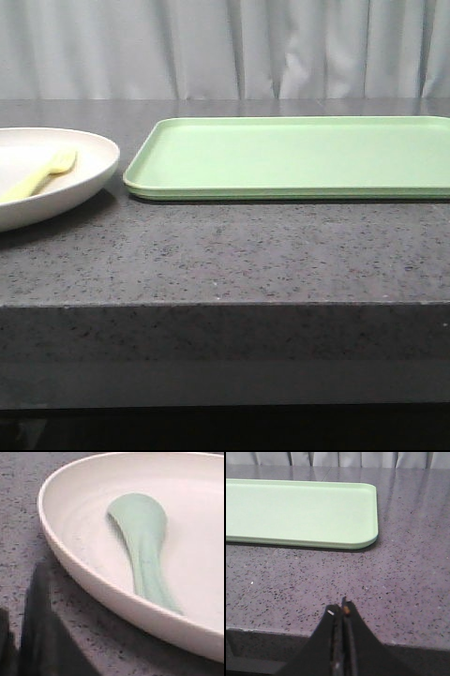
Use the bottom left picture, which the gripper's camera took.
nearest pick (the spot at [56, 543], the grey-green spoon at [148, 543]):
spot at [56, 543]
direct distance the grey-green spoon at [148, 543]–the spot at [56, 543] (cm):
7.5
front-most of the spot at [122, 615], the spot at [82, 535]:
spot at [122, 615]
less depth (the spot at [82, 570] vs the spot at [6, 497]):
spot at [82, 570]
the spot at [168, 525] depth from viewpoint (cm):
36.0
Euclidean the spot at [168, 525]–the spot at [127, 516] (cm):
3.8
